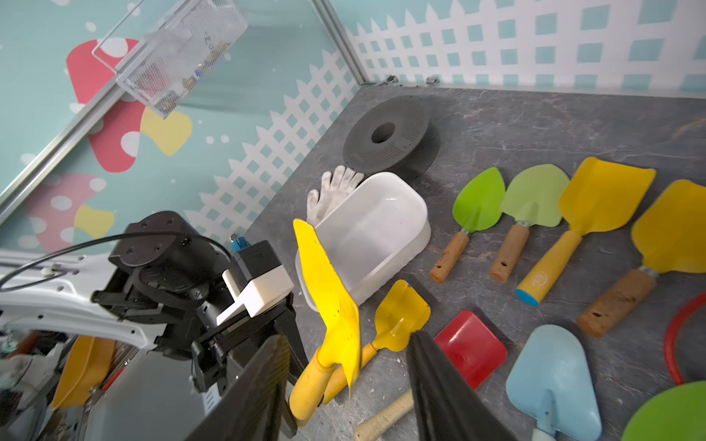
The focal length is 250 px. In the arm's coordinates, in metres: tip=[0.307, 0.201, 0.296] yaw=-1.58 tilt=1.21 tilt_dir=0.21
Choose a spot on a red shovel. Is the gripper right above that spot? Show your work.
Red shovel: pixel (474, 350)
Spot straight below the gripper: (472, 407)
Error right in the picture ≈ 0.020 m
Error up in the picture ≈ 0.052 m
Picture right, in the arm's axes = (cos(yaw), sin(yaw)) = (cos(-1.58), sin(-1.58)) = (-0.009, -1.000)
Picture up, in the arm's axes = (-sin(yaw), cos(yaw)) = (1.000, -0.009)
Move = error right × picture right + error up × picture up = 0.020 × (-0.009, -1.000) + 0.052 × (1.000, -0.009) = (0.052, -0.020) m
New position = tip + move = (0.307, 0.201) + (0.052, -0.020) = (0.359, 0.181) m
Distance to move = √(0.052² + (-0.020)²) = 0.056 m
Lined up (within 0.02 m)? 0.056 ≥ 0.02, so no
